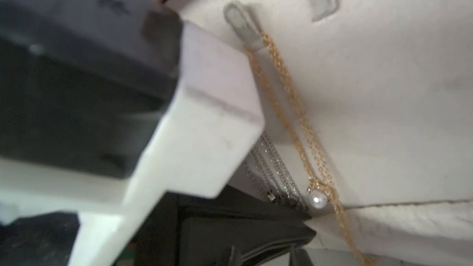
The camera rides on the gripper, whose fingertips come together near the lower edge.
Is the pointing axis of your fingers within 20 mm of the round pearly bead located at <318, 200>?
nope
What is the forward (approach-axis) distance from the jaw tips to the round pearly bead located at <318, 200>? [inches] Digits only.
1.7
